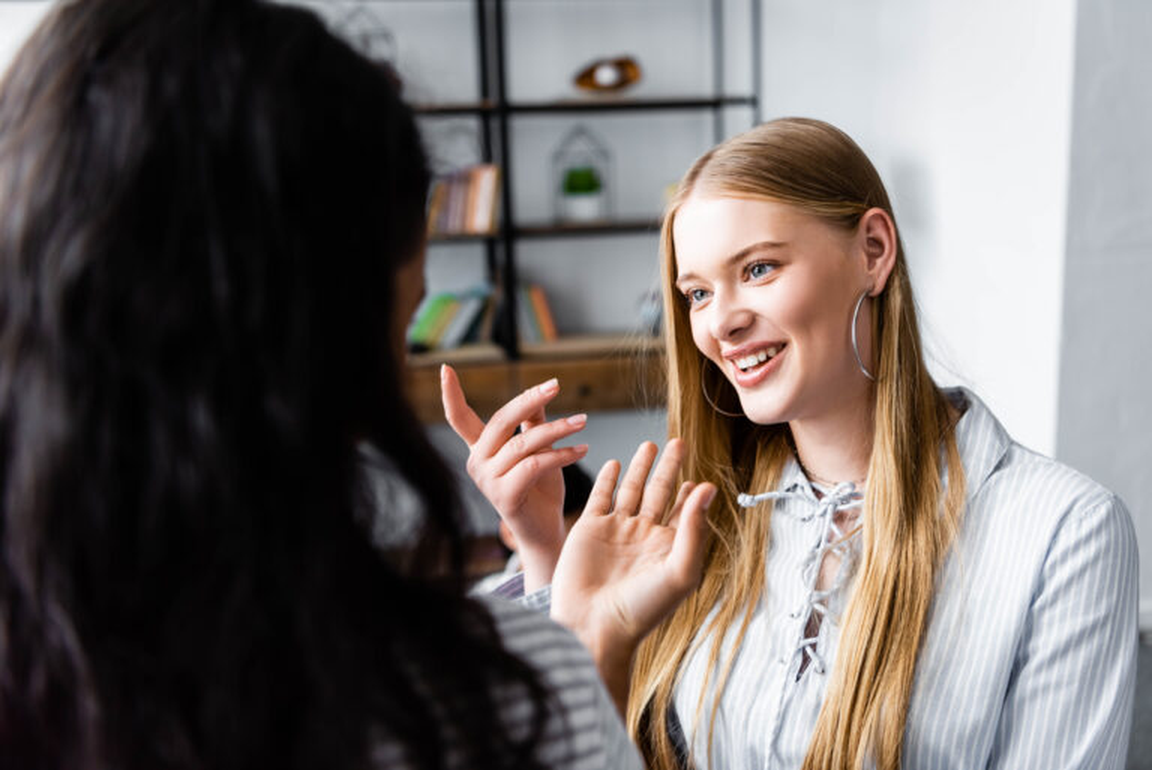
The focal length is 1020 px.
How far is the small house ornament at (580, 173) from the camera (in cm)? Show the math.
Endpoints: (581, 124), (581, 222)
Actual size ≈ 39.7 cm
Apparent size = 222 - 124 = 98 px
Distance = focal length × actual size / apparent size = 1020 × 39.7 / 98 = 413.2 cm
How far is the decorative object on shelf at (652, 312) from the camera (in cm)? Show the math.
Endpoints: (652, 289), (652, 336)
Actual size ≈ 18.2 cm
Apparent size = 336 - 289 = 47 px
Distance = focal length × actual size / apparent size = 1020 × 18.2 / 47 = 395.0 cm
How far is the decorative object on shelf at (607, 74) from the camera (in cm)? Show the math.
Endpoints: (572, 81), (642, 70)
Actual size ≈ 26.8 cm
Apparent size = √((642 - 572)² + (81 - 70)²) = 71 px
Distance = focal length × actual size / apparent size = 1020 × 26.8 / 71 = 385.0 cm
